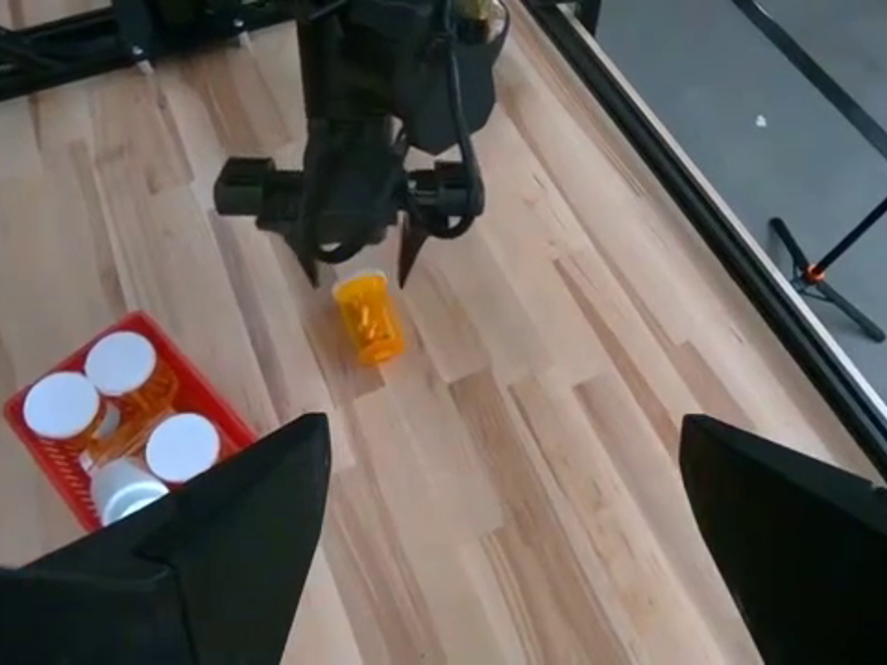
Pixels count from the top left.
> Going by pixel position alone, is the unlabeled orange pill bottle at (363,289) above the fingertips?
Yes.
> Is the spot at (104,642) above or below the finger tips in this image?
The spot at (104,642) appears below the finger tips in the image.
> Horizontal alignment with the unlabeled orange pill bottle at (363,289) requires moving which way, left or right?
Left.
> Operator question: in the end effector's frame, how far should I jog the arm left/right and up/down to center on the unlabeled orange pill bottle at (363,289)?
You'd move 0.085m to the left and 0.078m down.
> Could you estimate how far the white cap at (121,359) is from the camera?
Depth: 0.375m.
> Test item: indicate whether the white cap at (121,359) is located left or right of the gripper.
Left, judging by the image.
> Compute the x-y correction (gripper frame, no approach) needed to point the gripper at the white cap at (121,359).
Go 0.222m to the left and 0.091m down.
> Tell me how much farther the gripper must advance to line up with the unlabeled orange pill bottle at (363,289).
Roughly 0.361m.
